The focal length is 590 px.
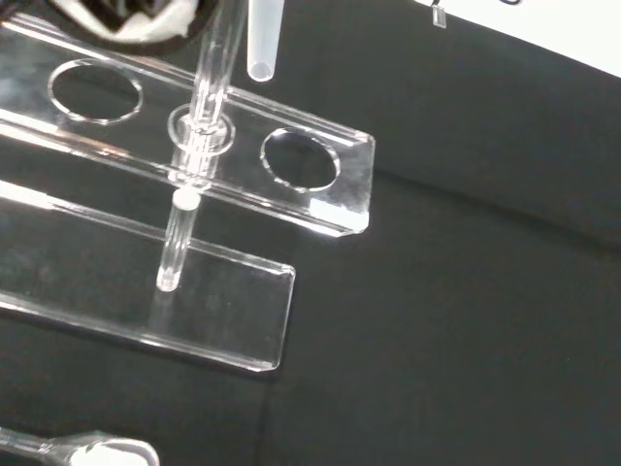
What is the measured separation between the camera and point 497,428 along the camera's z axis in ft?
1.646

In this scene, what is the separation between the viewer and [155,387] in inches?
16.82

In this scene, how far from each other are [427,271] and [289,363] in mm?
176

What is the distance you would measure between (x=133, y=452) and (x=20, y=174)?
0.808 ft

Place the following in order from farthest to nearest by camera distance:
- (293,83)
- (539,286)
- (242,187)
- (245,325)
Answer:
1. (293,83)
2. (539,286)
3. (245,325)
4. (242,187)

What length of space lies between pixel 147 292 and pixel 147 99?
200 mm

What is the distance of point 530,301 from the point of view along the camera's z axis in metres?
0.592

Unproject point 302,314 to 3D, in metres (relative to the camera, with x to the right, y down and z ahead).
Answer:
(-0.009, 0.068, 0.499)

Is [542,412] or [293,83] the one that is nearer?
[542,412]

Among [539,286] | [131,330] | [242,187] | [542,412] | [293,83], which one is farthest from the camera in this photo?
[293,83]

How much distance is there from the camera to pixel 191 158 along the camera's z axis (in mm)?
300

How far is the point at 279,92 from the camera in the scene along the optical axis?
25.17 inches

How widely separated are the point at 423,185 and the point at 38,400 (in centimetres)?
41.4

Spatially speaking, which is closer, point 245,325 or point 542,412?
point 245,325

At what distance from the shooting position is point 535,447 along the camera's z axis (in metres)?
0.504

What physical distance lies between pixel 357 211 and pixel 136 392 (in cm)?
21.8

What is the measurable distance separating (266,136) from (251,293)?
0.198m

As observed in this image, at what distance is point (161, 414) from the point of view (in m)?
0.419

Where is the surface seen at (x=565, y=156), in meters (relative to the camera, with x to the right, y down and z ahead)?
(0.314, -0.096, 0.745)

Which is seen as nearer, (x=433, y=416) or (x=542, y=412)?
(x=433, y=416)

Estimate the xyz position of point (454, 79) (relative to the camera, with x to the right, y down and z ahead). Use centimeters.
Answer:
(18.0, -19.8, 76.0)

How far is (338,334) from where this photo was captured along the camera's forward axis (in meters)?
0.500

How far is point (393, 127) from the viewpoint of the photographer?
67.0 cm
